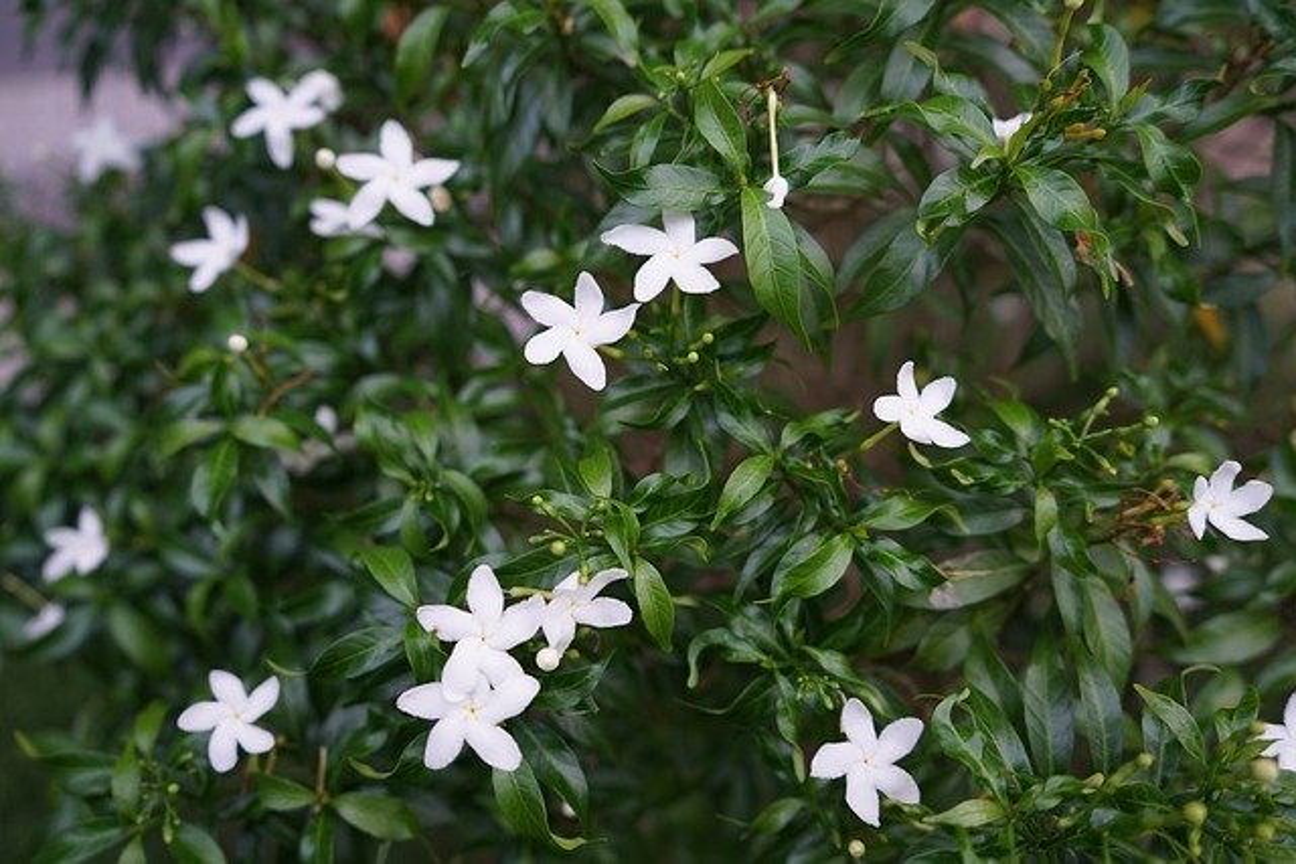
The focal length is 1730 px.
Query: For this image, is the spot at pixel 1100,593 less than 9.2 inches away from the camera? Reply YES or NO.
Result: NO
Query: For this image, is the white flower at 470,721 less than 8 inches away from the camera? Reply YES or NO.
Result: NO
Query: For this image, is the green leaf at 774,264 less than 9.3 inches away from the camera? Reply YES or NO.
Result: NO
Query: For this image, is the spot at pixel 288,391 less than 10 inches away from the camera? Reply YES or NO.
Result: NO
